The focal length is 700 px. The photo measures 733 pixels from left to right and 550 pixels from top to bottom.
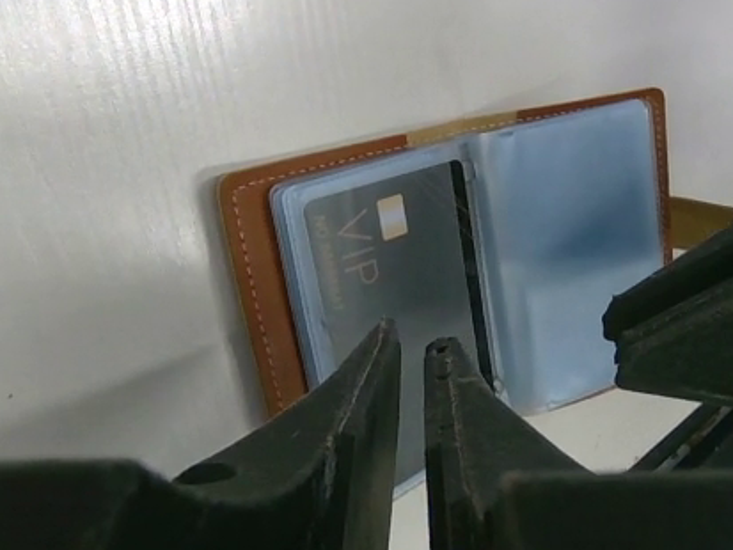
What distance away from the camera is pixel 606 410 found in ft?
0.906

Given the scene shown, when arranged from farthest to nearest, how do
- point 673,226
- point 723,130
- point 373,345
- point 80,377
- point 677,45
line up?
point 723,130 → point 677,45 → point 673,226 → point 80,377 → point 373,345

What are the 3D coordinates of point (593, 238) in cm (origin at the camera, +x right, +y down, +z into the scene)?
(7.6, -1.2, 22.7)

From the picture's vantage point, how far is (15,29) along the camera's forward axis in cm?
14.1

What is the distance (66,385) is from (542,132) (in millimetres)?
146

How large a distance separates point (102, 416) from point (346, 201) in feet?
0.245

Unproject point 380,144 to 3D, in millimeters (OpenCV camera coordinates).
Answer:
(4, -35, 189)

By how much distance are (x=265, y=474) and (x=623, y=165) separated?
0.186m

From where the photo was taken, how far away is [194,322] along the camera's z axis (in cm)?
17.0

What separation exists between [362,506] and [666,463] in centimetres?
28.4

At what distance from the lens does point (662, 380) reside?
0.154 m

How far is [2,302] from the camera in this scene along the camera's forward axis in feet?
0.479

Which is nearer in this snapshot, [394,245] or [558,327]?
[394,245]

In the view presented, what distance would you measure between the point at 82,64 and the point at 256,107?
3.9cm

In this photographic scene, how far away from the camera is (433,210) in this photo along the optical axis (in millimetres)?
193

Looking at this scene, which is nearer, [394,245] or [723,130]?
[394,245]

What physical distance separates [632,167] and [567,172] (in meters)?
0.029

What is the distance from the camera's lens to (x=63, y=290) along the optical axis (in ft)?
0.499

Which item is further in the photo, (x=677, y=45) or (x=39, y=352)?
(x=677, y=45)

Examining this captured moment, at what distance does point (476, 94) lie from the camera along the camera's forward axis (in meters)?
0.212

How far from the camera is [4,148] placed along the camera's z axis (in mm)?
143

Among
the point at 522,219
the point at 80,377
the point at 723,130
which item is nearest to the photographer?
the point at 80,377

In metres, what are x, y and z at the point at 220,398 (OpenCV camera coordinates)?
(-0.035, 0.030, 0.176)
